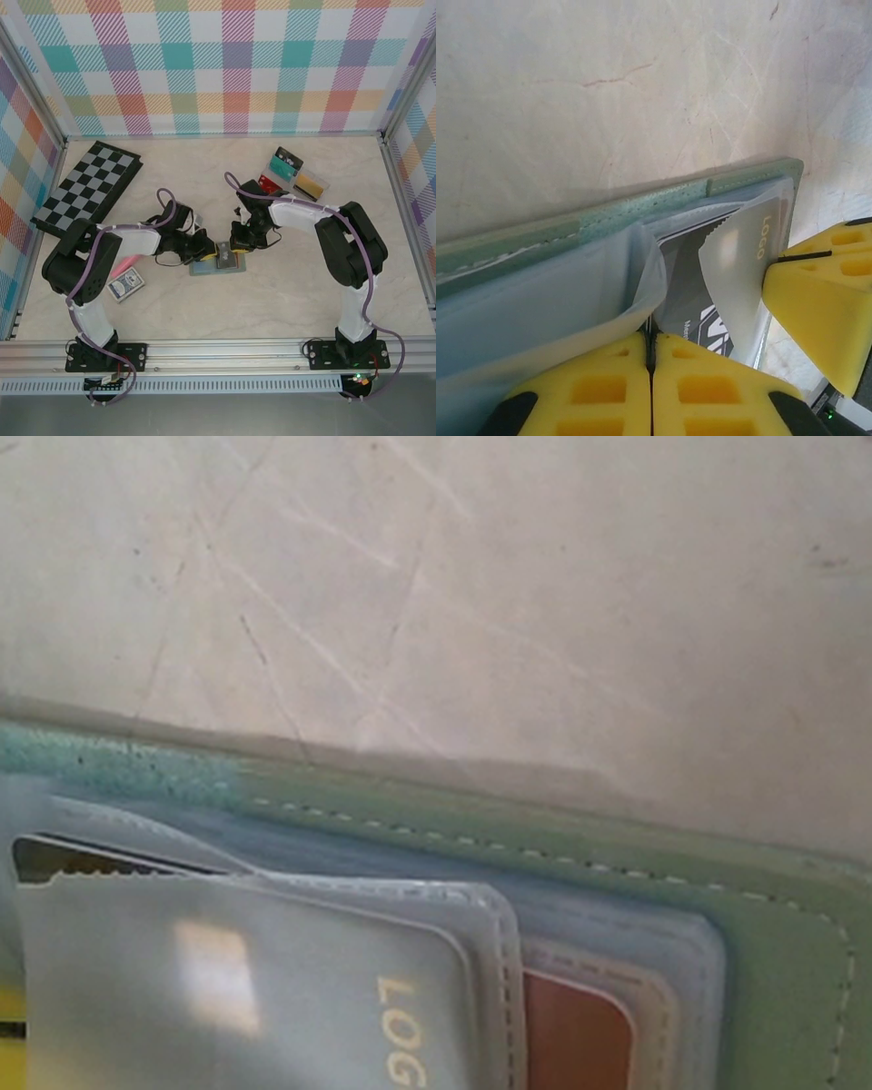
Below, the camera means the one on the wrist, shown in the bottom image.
Operator: By how much does the camera's distance to the grey credit card marked LOGO at (x=238, y=1062) exceed its distance to pixel (x=558, y=568)? [centimeters]
Robot: 2.1 cm.
Operator: Estimate how far from the lens the orange-brown card at (x=576, y=1080) is. [centimeters]
Robot: 8.5 cm.
Operator: Find the depth of pixel (x=275, y=886). [centimeters]
Robot: 9.1 cm.
Operator: Calculate the distance from the grey credit card marked LOGO at (x=238, y=1062) to the orange-brown card at (x=576, y=1080). [centimeters]
Robot: 3.3 cm.
Operator: Is the distance from the camera to pixel (x=132, y=1009) greater than the distance to pixel (x=828, y=975)?
Robot: Yes.
Operator: Quick one: depth of pixel (x=285, y=1055)? [centimeters]
Robot: 9.4 cm.
Operator: the depth at pixel (x=619, y=620)? [centimeters]
Robot: 7.5 cm.
Operator: Depth to pixel (x=384, y=636), please. [centimeters]
Robot: 8.5 cm.
